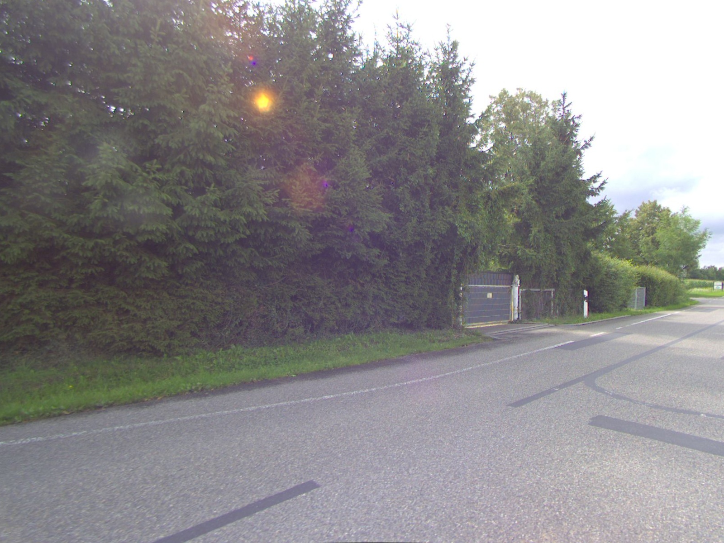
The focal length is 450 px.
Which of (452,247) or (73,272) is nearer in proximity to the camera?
(73,272)

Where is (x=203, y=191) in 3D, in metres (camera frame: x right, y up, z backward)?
(-2.44, 1.19, -6.99)

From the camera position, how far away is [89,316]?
7.23 meters

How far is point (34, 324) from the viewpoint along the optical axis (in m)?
6.80

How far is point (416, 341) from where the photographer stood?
10.5m

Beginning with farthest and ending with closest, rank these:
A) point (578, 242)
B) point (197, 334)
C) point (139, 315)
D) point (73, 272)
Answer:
point (578, 242)
point (197, 334)
point (139, 315)
point (73, 272)

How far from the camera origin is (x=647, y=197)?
51.6m

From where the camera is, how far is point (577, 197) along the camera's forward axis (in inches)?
711

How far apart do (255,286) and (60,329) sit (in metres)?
3.32

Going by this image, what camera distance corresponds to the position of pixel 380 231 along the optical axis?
35.8 ft

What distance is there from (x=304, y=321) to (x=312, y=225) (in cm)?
215

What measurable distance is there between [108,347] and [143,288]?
1.07 meters

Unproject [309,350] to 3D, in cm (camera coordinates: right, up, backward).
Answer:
(-107, -154, -913)

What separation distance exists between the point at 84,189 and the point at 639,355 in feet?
32.9

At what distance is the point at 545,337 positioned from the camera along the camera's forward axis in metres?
11.3

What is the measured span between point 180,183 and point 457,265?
8404 millimetres

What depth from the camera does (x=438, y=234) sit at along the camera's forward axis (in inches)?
487

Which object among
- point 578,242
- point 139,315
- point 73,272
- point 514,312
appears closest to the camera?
point 73,272

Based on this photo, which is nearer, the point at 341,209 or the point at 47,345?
the point at 47,345

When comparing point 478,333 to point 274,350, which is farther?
point 478,333

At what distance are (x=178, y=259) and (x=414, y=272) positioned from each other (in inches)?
256

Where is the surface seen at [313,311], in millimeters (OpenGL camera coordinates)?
(-1081, -873, -10046)

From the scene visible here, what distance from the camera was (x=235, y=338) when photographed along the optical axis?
901cm
